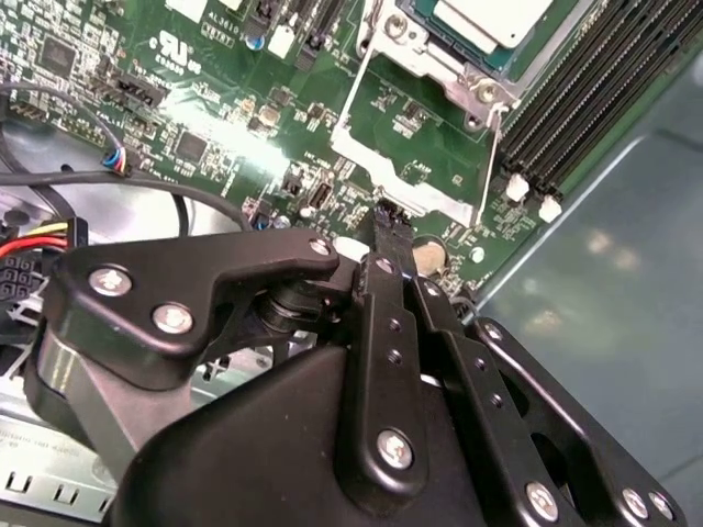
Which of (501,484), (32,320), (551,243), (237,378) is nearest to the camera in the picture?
(501,484)

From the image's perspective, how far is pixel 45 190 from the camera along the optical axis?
0.182 m

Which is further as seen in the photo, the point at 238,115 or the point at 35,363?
the point at 238,115

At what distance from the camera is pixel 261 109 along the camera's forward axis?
18.4 cm

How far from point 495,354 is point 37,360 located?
0.331 feet

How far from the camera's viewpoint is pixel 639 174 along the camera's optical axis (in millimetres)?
181

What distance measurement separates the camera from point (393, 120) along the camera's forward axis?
188mm

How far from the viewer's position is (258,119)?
0.607 ft

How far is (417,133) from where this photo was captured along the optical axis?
19.2 cm

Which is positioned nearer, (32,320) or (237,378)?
(237,378)

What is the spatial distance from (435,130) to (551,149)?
0.175 feet

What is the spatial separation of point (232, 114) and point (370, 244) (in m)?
0.088

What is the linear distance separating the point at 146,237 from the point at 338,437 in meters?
0.197

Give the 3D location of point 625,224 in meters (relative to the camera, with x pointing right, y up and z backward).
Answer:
(0.113, 0.015, -0.176)

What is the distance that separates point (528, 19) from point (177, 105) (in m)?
0.144

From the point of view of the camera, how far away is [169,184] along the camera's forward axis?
0.628ft

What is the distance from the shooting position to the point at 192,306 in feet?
0.245

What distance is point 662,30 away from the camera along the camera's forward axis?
172 mm

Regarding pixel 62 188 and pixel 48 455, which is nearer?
pixel 48 455

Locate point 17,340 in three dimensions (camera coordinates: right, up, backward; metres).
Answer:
(-0.133, -0.032, -0.171)

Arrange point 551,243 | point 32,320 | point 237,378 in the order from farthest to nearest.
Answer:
point 551,243
point 32,320
point 237,378

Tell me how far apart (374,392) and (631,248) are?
0.480ft

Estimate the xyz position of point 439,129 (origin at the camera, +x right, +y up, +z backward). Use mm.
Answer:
(40, 58, -191)
